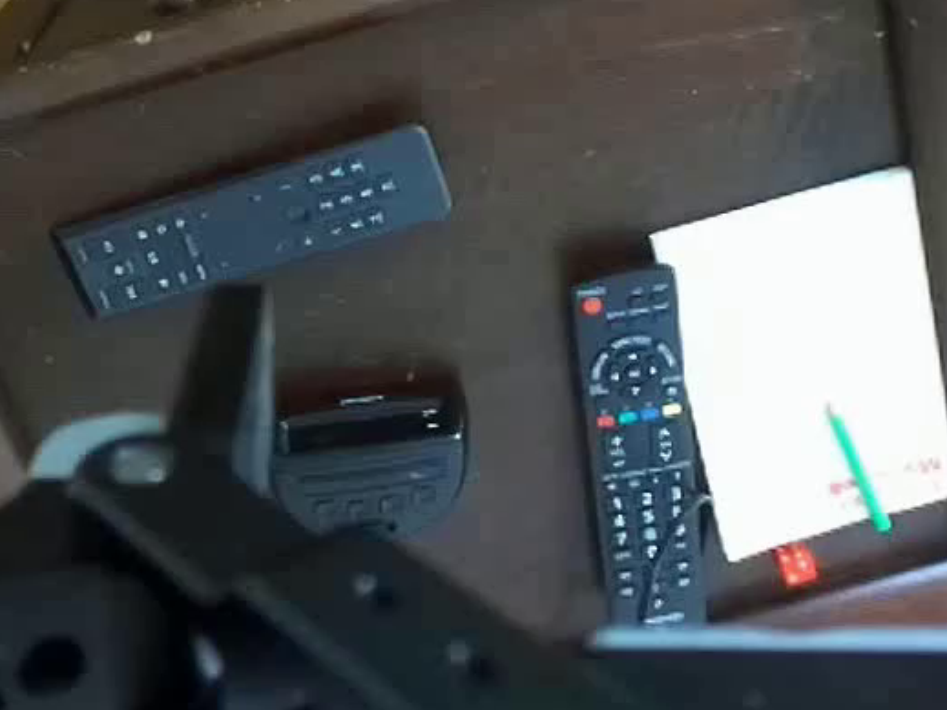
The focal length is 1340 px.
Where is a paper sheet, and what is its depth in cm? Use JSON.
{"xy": [805, 280], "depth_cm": 64.6}
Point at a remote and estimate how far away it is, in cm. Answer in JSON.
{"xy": [626, 307], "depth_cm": 63.2}
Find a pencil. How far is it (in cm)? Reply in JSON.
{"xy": [845, 444], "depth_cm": 67.4}
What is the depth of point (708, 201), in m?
0.63
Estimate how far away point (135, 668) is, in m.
0.12
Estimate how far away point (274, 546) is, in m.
0.10
